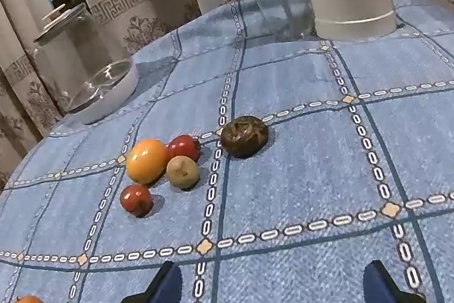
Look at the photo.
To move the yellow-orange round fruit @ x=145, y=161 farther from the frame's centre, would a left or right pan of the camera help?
right

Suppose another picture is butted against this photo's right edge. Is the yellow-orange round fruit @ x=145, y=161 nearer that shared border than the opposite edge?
no

